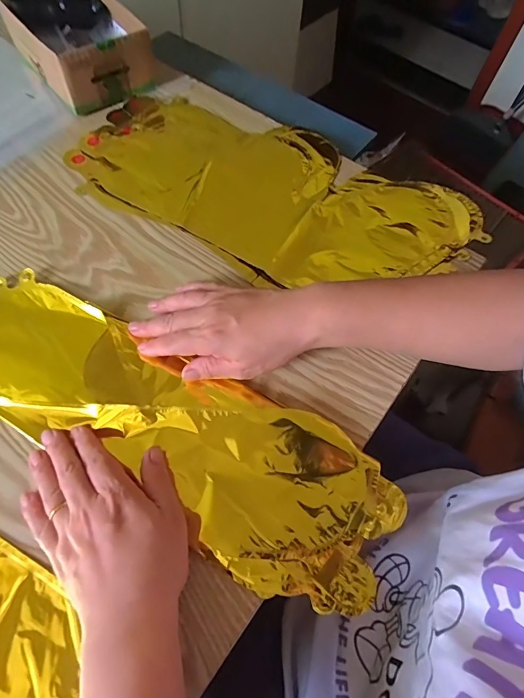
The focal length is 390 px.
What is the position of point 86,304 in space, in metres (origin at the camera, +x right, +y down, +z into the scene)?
(-0.168, -0.042, 0.374)

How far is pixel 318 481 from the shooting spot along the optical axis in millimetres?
306

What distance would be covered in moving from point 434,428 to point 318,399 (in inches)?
39.33

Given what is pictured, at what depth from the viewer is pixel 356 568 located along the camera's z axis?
28.2 cm

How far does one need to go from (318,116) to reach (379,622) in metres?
0.644

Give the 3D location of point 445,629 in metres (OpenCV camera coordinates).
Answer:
(0.099, 0.152, 0.212)

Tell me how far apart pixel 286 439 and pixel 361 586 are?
0.115 metres

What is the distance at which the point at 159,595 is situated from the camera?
236 mm

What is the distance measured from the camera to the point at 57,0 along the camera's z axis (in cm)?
53.6

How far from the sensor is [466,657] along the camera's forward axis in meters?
0.192

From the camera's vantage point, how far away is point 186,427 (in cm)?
31.9

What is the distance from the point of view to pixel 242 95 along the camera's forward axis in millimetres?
630

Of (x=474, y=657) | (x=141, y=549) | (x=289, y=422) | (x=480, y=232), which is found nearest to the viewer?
(x=474, y=657)

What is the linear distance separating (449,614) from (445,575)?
0.025 m

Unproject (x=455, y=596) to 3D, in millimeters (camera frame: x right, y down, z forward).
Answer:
(110, 141, 223)

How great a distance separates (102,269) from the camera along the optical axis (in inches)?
15.83

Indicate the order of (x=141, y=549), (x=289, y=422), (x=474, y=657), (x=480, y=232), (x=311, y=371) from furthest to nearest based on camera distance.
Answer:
(x=480, y=232)
(x=311, y=371)
(x=289, y=422)
(x=141, y=549)
(x=474, y=657)

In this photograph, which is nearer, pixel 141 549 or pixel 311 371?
pixel 141 549

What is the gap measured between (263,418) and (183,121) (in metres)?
0.415

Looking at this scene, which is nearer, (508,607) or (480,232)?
(508,607)

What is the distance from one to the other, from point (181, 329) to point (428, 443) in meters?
0.400

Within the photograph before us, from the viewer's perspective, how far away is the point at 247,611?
27.0cm

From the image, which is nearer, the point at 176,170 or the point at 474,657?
the point at 474,657
